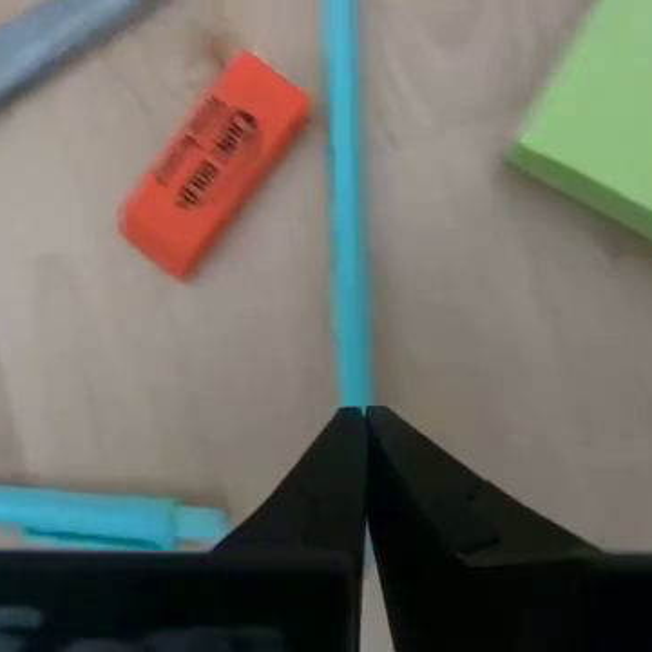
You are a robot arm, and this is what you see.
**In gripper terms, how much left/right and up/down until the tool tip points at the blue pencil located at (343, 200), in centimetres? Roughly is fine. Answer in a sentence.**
To point right at the blue pencil located at (343, 200), I need to shift 0cm left and 4cm up.

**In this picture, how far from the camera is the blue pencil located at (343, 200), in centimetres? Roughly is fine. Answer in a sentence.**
From the viewpoint of this photo, the blue pencil located at (343, 200) is 12cm away.

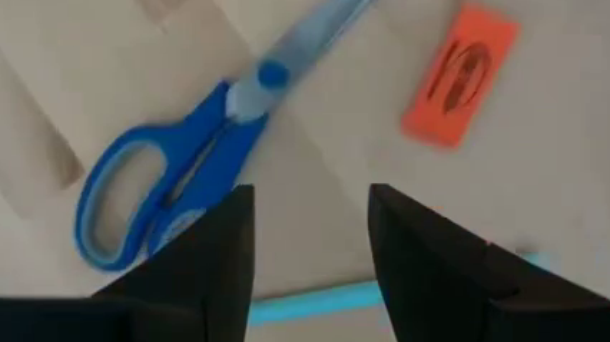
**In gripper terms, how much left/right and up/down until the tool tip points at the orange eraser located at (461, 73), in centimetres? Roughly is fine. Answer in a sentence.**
To point right at the orange eraser located at (461, 73), I need to shift 6cm right and 2cm up.

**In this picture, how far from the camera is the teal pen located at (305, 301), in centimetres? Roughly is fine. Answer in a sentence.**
From the viewpoint of this photo, the teal pen located at (305, 301) is 20cm away.

